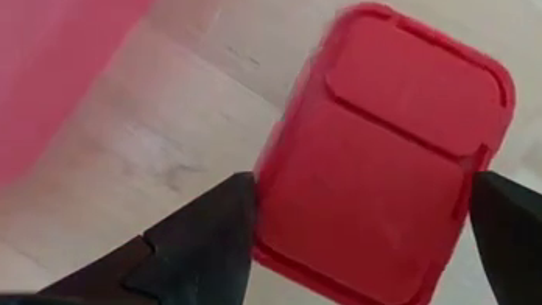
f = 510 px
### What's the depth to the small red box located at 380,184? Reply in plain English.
Roughly 4.3 inches from the viewpoint.

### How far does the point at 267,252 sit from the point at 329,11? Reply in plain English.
Roughly 4.5 inches.

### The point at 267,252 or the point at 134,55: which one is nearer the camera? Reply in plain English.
Going with the point at 267,252.

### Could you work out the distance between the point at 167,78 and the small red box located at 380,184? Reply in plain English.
I'd say 4.3 inches.

